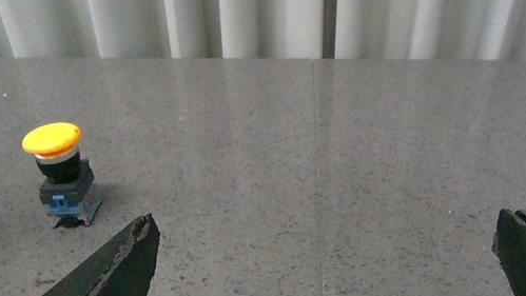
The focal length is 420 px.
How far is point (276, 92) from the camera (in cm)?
54.6
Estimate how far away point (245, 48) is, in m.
0.677
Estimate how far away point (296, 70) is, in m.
0.607
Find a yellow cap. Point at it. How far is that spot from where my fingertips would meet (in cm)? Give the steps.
Where the fingertips would meet: at (313, 225), depth ≈ 10.0 cm
Yellow cap: at (52, 139), depth ≈ 29.4 cm
Ahead = object depth - fingertip depth = 29.4 - 10.0 = 19.4 cm
Right of the fingertips ≈ -16.9 cm
Down from the fingertips ≈ -1.7 cm
Straight-line distance = √(ahead² + right² + down²) = √(19.4² + (-16.9)² + (-1.7)²) = 25.8 cm
